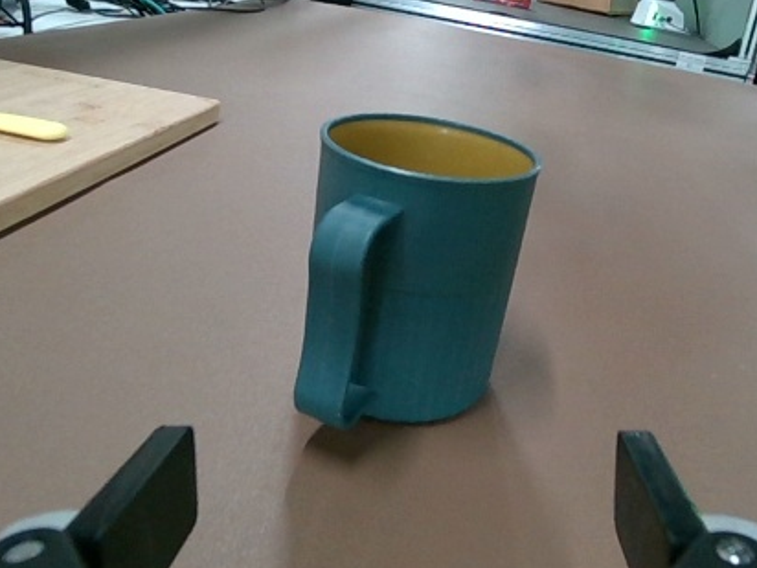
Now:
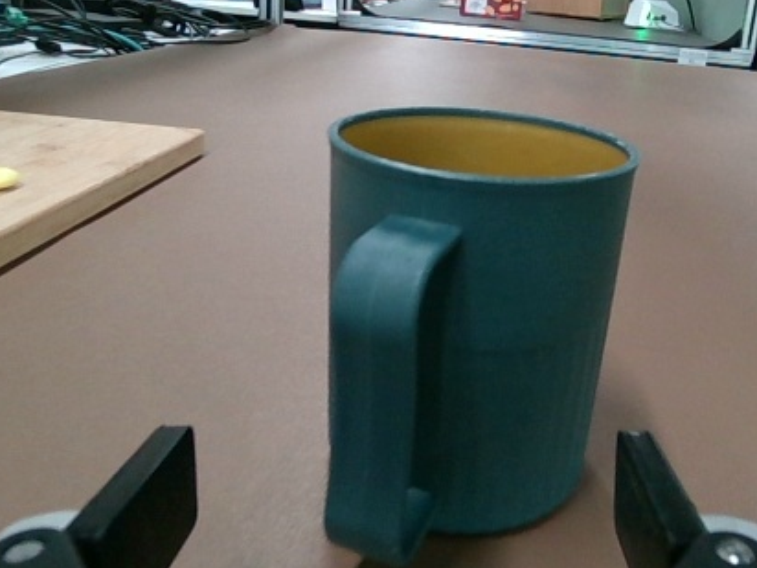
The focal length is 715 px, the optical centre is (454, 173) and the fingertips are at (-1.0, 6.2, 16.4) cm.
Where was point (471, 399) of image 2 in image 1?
[401, 326]
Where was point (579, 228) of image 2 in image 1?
[488, 216]
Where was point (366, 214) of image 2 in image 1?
[340, 191]
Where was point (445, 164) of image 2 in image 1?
[397, 162]
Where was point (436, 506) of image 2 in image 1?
[371, 399]
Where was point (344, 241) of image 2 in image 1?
[324, 208]
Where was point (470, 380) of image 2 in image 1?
[402, 311]
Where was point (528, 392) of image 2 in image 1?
[442, 324]
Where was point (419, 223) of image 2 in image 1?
[374, 201]
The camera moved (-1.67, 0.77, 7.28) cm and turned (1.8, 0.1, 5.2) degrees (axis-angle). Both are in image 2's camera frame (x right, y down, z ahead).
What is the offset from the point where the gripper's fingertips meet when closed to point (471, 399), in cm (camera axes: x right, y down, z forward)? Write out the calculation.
Match in image 1: (401, 326)
Lens distortion: small
With the camera's turn undone = (401, 326) rotated by (-1.8, -0.1, -5.2) degrees = (415, 354)
Shift in x = 415 - 471 = -56 px
Pixels from centre = 415 - 454 = -39 px
Depth = (focal length · move right - pixels from centre · move ahead) / shift = (715 · (-1.67) - (-39) · 7.28) / (-56) = (-1194.05 - (-283.92)) / (-56) = -910.13 / (-56) = 16.3 cm
Right of the camera = (x - centre x) · depth / focal length = (471 - 454) · 16.3 / 715 = 0.4 cm
Down from the camera = (y - centre y) · depth / focal length = (399 - 173) · 16.3 / 715 = 5.2 cm
Offset = (right, down, depth) - fingertips = (0.4, 5.2, 16.3) - (-1.0, 6.2, 16.4) = (1.4, -1.0, -0.1) cm
Between the fingers? maybe
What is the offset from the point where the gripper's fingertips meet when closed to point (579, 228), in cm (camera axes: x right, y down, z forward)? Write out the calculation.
Match in image 1: (488, 216)
Lens distortion: small
With the camera's turn undone = (488, 216) rotated by (-1.8, -0.1, -5.2) degrees = (492, 235)
Shift in x = 492 - 579 = -87 px
Pixels from centre = 492 - 454 = 38 px
Depth = (focal length · move right - pixels from centre · move ahead) / shift = (715 · (-1.67) - 38 · 7.28) / (-87) = (-1194.05 - 276.64) / (-87) = -1470.69 / (-87) = 16.9 cm
Right of the camera = (x - centre x) · depth / focal length = (579 - 454) · 16.9 / 715 = 3.0 cm
Down from the camera = (y - centre y) · depth / focal length = (228 - 173) · 16.9 / 715 = 1.3 cm
Offset = (right, down, depth) - fingertips = (3.0, 1.3, 16.9) - (-1.0, 6.2, 16.4) = (4.0, -4.9, 0.5) cm
Between the fingers? no
